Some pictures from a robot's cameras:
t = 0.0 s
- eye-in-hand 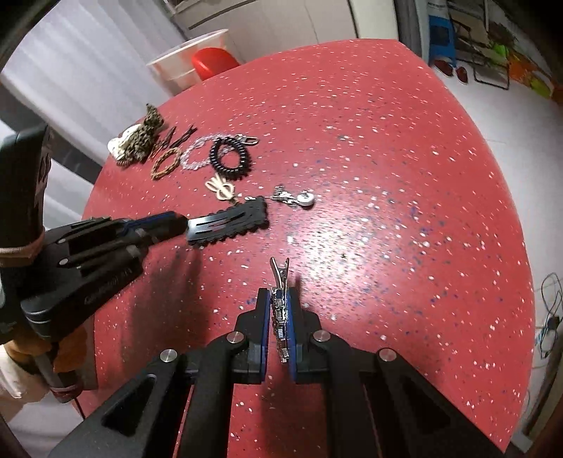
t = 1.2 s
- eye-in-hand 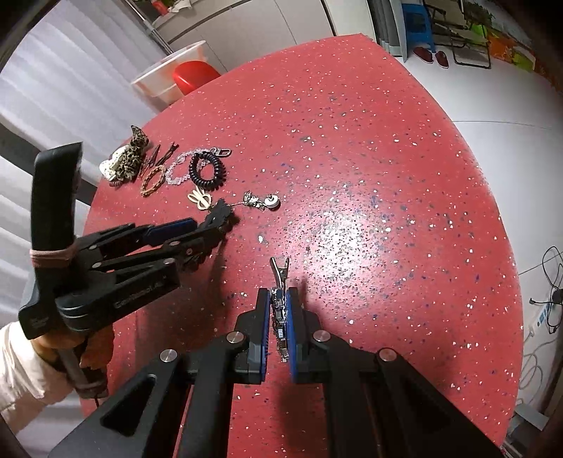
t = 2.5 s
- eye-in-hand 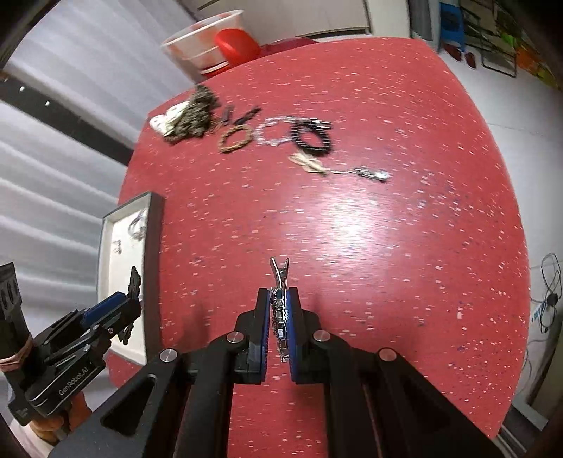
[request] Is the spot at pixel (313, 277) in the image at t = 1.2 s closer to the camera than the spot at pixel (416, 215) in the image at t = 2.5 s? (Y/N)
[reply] Y
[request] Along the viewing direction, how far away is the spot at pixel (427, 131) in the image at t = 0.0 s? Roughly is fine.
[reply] 15cm
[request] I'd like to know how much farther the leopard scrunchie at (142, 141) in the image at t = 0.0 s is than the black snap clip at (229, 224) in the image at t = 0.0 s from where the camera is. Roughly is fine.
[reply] 10cm
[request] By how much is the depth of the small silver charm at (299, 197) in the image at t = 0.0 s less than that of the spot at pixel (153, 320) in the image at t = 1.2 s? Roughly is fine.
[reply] 4cm
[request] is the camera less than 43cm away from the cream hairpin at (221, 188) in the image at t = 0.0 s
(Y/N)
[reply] Y
